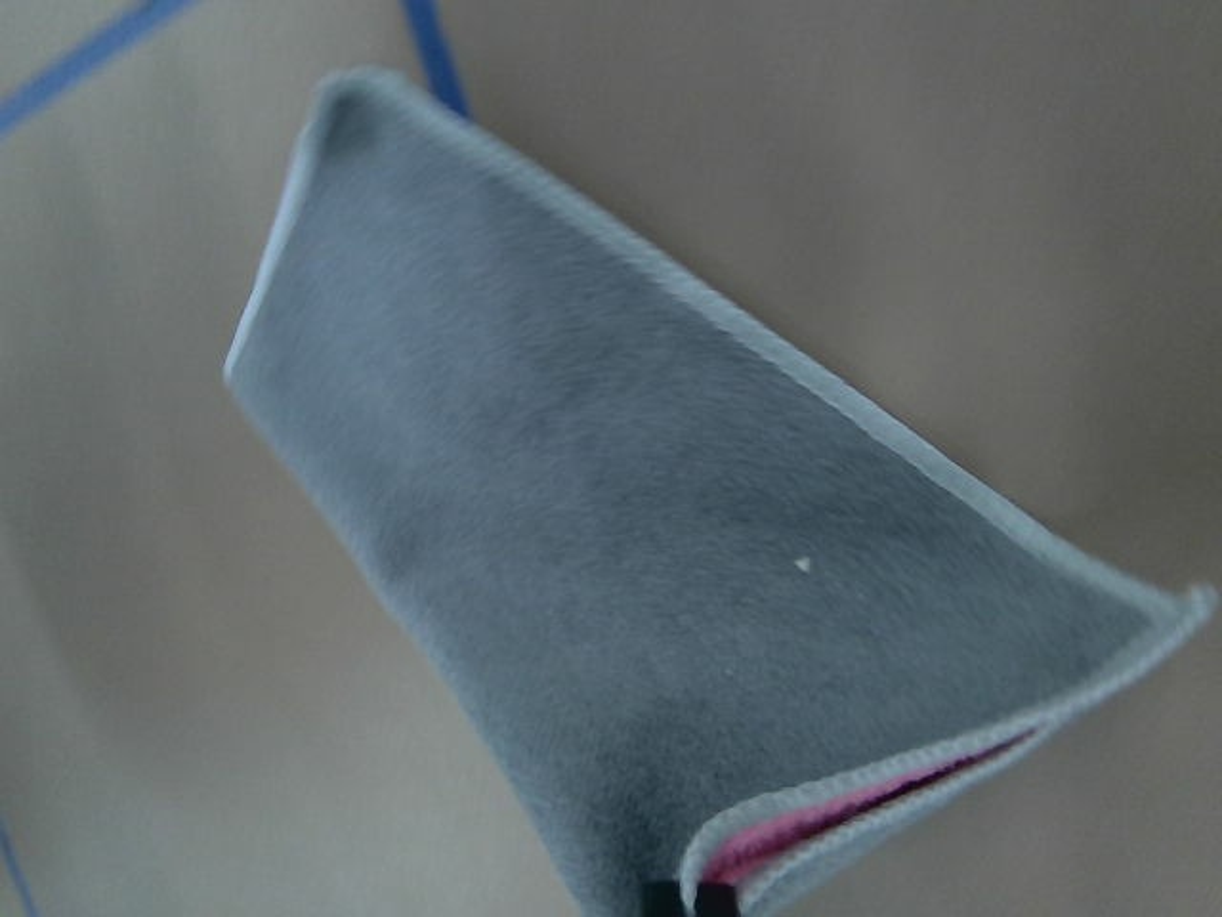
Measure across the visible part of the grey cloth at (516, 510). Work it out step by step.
True span ≈ 24.7 cm
Edges: (238, 334), (957, 790)
Span in pixels = sqrt((957 - 238)^2 + (790 - 334)^2) = 851 px
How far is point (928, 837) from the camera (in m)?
0.22
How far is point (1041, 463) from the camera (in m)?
0.19
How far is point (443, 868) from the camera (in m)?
0.30
